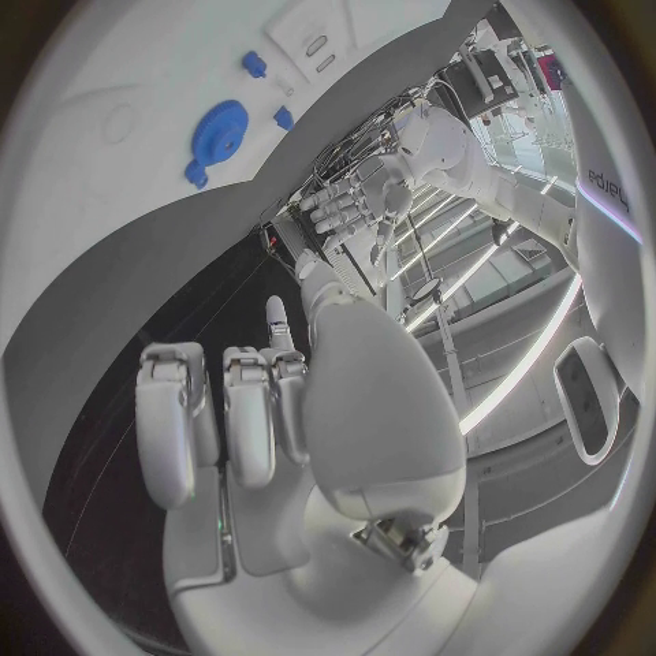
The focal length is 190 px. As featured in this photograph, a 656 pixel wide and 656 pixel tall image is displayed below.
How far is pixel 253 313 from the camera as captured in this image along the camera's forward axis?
2.842ft

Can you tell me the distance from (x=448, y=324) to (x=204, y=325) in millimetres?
3734

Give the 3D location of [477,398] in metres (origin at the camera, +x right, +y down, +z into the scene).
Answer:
(2.402, 0.879, 2.156)

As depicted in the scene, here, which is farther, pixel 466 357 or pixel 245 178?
pixel 466 357

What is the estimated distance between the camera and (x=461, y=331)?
9.030 feet

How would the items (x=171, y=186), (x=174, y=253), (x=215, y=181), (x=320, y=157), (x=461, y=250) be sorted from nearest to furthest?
(x=171, y=186), (x=215, y=181), (x=174, y=253), (x=320, y=157), (x=461, y=250)

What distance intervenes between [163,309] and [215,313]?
22.6cm

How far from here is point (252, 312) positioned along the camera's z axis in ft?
2.828

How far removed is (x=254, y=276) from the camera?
0.904m

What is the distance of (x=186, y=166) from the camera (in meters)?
0.123

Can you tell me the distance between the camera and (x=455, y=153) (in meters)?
0.191

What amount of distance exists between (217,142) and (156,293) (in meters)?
0.291

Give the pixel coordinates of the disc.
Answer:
[219,133]

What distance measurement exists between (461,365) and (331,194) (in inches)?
127.41

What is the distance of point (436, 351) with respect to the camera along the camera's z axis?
9.738 ft

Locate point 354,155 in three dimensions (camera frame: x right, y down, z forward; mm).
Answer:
(121, -503, 556)

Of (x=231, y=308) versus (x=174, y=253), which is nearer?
(x=174, y=253)

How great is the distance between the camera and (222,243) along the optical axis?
444 mm
